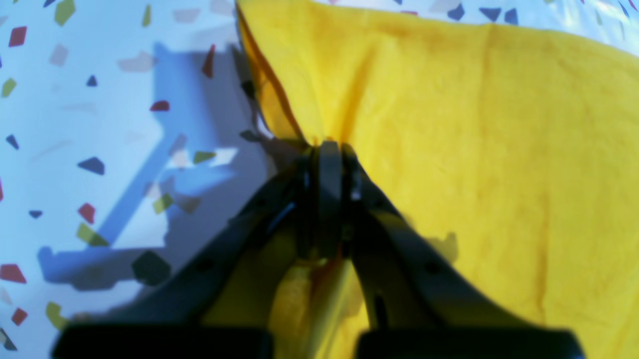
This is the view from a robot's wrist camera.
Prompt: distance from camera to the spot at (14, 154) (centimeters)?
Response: 11.5 cm

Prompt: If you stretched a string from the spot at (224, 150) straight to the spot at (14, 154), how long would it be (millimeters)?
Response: 89 mm

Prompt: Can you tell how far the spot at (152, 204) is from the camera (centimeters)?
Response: 12.1 cm

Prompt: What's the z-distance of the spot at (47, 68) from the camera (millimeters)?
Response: 117 mm

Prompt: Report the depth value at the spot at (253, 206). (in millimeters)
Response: 89 mm

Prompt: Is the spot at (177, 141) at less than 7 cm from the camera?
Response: no

